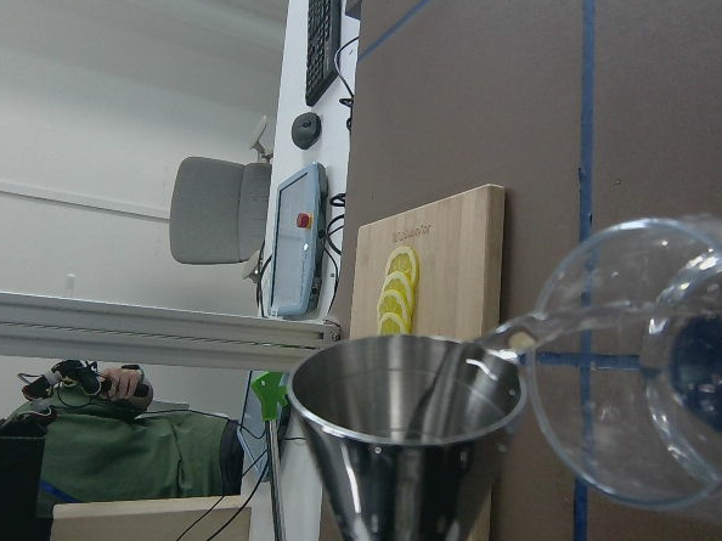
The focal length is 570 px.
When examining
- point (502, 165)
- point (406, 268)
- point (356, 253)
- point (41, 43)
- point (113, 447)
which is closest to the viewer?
point (502, 165)

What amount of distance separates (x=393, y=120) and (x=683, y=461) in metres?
0.55

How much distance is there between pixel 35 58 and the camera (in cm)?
235.5

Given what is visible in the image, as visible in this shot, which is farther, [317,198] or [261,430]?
[261,430]

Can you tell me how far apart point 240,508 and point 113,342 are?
2.593 ft

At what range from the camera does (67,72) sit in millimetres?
2404

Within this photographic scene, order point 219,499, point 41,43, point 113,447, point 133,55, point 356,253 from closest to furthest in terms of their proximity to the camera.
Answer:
point 356,253, point 219,499, point 113,447, point 41,43, point 133,55

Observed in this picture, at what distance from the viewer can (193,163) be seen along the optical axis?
215.9 cm

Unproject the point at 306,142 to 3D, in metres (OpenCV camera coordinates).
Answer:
(-0.115, -0.272, 1.203)

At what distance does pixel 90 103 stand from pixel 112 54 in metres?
0.26

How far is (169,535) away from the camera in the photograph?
1.17 meters

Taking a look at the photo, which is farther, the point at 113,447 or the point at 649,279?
the point at 113,447

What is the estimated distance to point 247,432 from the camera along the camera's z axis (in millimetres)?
1253

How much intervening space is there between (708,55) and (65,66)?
8.680ft

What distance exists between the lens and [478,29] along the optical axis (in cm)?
53.6

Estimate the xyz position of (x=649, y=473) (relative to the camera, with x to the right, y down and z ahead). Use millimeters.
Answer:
(81, 57, 159)

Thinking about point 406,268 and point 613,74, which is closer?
point 613,74

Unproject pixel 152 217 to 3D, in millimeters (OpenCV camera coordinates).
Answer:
(-915, -235, 2480)

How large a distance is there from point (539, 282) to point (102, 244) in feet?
7.58

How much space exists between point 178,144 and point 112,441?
1.50 m

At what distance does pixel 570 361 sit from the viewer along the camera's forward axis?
177 millimetres

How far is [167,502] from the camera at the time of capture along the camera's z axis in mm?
1235

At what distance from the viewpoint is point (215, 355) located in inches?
25.06
